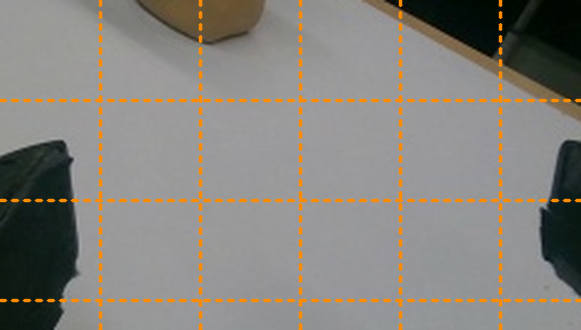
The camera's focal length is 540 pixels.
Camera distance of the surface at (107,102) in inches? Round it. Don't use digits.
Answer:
Ten inches
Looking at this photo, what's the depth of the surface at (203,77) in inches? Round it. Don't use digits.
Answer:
Eleven inches
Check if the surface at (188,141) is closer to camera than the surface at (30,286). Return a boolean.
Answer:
False
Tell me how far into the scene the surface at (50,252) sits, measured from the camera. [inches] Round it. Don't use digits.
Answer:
Three inches
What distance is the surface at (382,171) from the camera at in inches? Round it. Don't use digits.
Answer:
Eleven inches
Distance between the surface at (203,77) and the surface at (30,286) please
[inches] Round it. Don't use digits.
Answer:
Nine inches
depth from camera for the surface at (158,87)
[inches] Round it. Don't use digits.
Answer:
Ten inches
